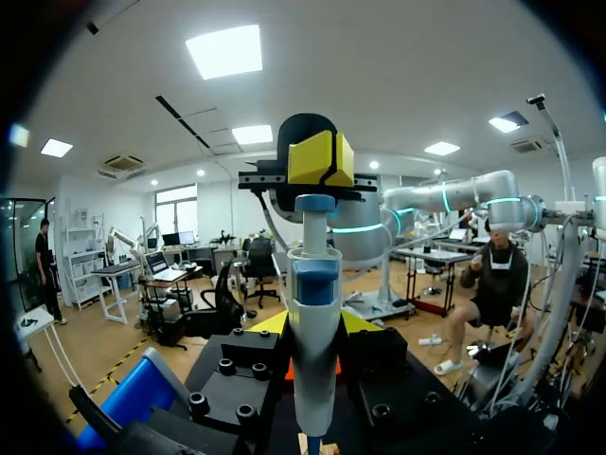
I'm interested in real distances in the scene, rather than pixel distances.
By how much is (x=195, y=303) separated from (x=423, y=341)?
3200mm

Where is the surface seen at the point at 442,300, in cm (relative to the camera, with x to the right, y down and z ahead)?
(188.6, 92.9, 238.9)

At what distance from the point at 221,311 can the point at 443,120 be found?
11.821 ft

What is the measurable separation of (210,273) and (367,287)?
388.9cm

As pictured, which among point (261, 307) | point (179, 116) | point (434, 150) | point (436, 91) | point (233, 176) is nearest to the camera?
point (436, 91)

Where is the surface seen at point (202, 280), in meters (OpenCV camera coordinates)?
(-2.612, 1.010, 4.154)

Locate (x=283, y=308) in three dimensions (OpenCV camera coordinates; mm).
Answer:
(-416, 1007, 2701)

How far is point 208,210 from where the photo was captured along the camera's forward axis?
495.5 cm

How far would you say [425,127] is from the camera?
8.385 ft

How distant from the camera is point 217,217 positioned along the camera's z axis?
4989 millimetres

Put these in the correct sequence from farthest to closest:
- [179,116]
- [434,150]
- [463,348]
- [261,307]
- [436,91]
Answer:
[434,150], [261,307], [179,116], [436,91], [463,348]

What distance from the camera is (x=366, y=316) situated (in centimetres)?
211.9

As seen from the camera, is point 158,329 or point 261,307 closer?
point 158,329

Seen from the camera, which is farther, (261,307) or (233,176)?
(233,176)

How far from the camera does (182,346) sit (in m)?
1.51

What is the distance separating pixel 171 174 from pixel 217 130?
2200 millimetres

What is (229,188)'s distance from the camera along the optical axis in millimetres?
4989

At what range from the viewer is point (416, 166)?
466.9 cm

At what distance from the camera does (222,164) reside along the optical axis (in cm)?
374.2

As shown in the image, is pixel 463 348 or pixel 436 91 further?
pixel 436 91

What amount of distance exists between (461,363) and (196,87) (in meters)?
3.47

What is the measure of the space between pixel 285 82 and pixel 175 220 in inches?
202.57

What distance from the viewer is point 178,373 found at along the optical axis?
1.15 meters
